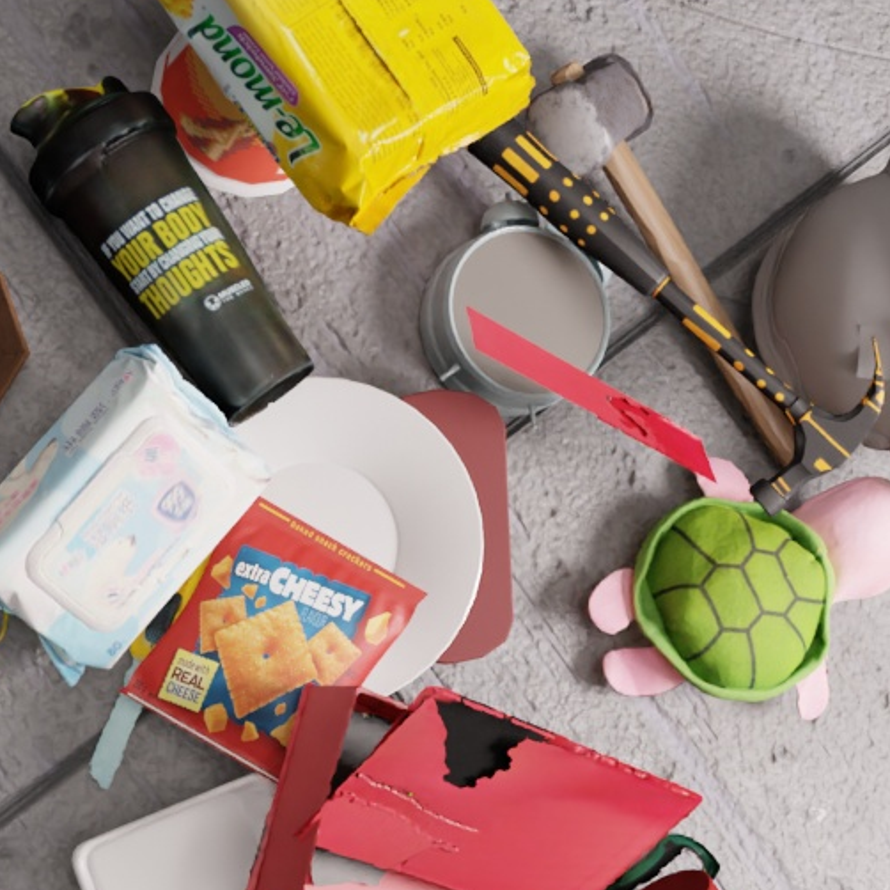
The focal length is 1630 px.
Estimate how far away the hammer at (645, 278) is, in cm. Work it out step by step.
Edge pixels: (521, 115), (819, 477)
Actual size across the view ≈ 29.9 cm
Size in pixels = √((819 - 521)² + (477 - 115)²) = 469 px
Distance = focal length · actual size / size in pixels = 1630 · 29.9 / 469 = 103.9 cm
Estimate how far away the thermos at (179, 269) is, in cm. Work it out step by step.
Edge pixels: (59, 89), (252, 415)
Actual size across the view ≈ 22.9 cm
Size in pixels = √((252 - 59)² + (415 - 89)²) = 379 px
Distance = focal length · actual size / size in pixels = 1630 · 22.9 / 379 = 98.5 cm
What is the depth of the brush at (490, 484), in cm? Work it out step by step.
Edge pixels: (449, 389), (483, 657)
Actual size across the view ≈ 17.3 cm
Size in pixels = √((483 - 449)² + (657 - 389)²) = 270 px
Distance = focal length · actual size / size in pixels = 1630 · 17.3 / 270 = 104.4 cm
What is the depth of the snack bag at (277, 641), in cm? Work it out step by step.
Edge pixels: (279, 507), (103, 787)
Actual size across the view ≈ 19.8 cm
Size in pixels = √((279 - 103)² + (787 - 507)²) = 331 px
Distance = focal length · actual size / size in pixels = 1630 · 19.8 / 331 = 97.5 cm
